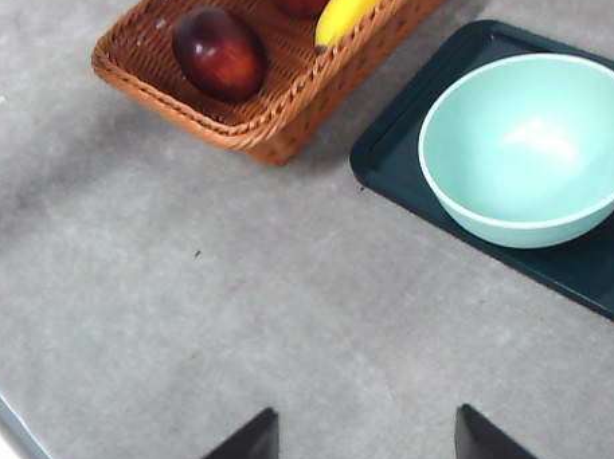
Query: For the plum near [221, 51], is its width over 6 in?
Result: No.
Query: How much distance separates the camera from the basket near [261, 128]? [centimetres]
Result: 37.1 cm.
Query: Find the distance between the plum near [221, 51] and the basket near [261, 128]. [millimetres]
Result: 97 mm.
